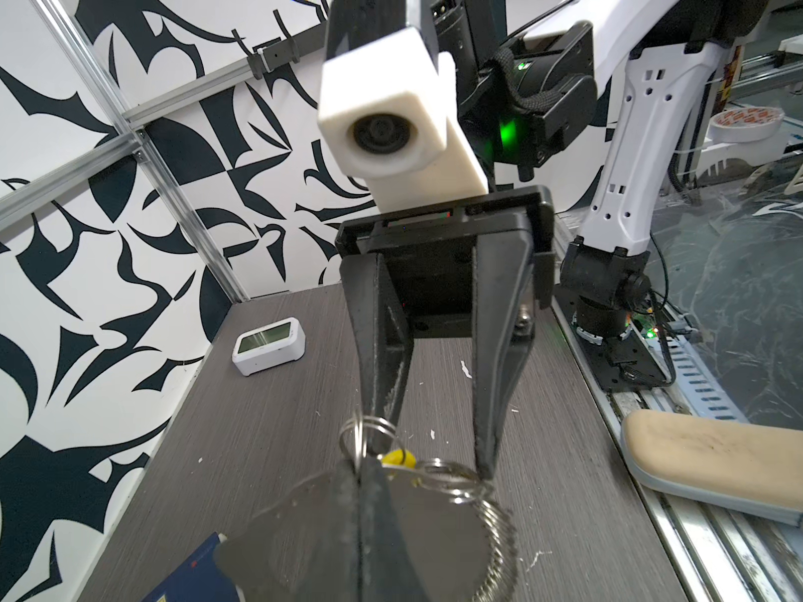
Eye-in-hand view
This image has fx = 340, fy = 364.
Considering only width, is the white clock narrow enough to pass between fingers opened to 50 millimetres? Answer yes or no. No.
In camera terms, the target is the blue book at <198, 582>: what left/right, up/down and forward/back move should the white clock at <271, 345> make to get there? 30 millimetres left, then 230 millimetres down, then 241 millimetres back.
